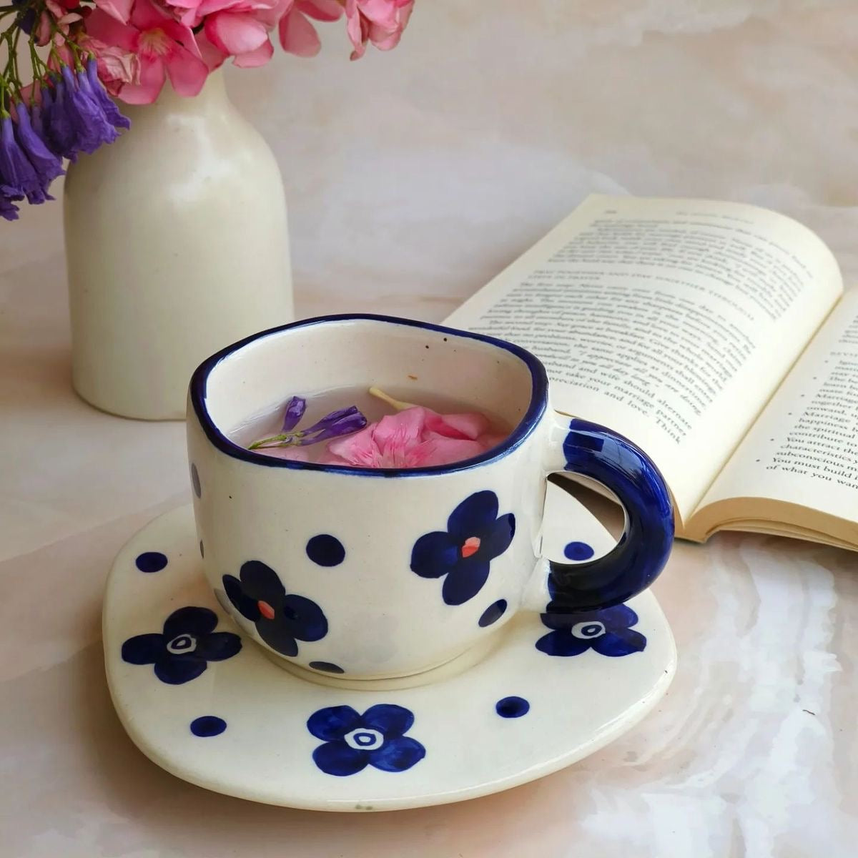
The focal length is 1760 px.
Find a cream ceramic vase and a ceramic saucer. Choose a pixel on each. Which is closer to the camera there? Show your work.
Cream ceramic vase: pixel (172, 252), depth ≈ 58.0 cm
Ceramic saucer: pixel (370, 730), depth ≈ 42.2 cm
Compare the depths: 42.2 < 58.0
Closer: ceramic saucer
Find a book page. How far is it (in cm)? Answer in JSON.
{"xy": [663, 319], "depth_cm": 63.1}
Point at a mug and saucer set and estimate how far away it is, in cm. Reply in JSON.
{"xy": [387, 590], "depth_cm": 41.4}
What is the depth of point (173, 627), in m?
0.45
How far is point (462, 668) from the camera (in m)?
0.44
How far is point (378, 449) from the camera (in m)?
0.45
